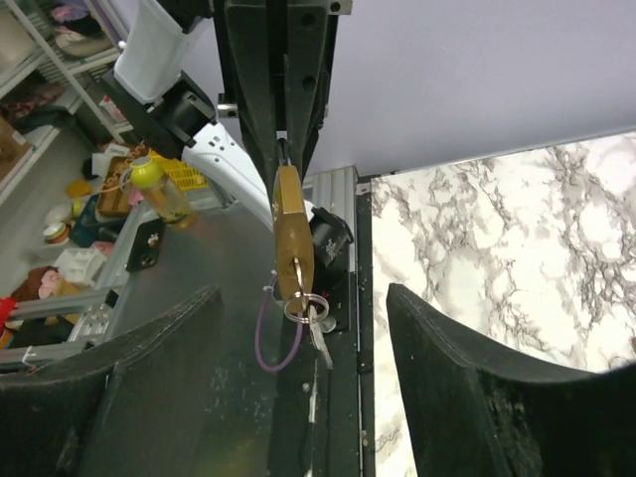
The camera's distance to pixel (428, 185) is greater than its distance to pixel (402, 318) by sixty-four centimetres.
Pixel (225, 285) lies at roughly seventy-four centimetres from the camera.
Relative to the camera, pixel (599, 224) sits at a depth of fifty-nine centimetres.
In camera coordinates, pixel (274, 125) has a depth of twenty-three centimetres.
